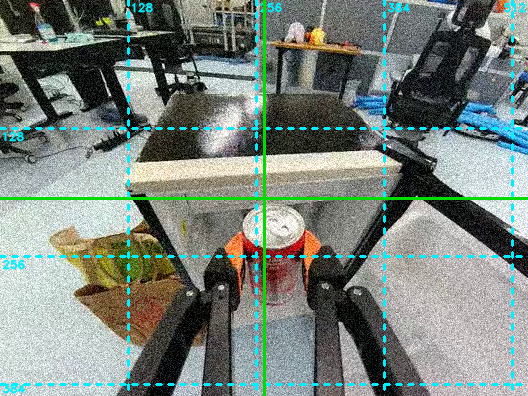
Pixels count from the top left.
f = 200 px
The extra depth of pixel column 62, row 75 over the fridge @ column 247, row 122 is 304cm.
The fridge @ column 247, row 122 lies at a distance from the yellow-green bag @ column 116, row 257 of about 88cm.
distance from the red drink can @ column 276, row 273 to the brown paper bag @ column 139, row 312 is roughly 76cm
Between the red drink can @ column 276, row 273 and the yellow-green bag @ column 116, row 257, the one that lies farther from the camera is the yellow-green bag.
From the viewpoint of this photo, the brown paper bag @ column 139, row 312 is 69cm away.
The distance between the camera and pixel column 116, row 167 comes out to 160cm.
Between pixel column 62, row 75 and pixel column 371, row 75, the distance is 535cm.
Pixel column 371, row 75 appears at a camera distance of 277cm.
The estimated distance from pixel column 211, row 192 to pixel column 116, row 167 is 175cm.
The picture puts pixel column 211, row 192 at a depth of 34cm.
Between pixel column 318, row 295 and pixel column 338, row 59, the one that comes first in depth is pixel column 318, row 295.
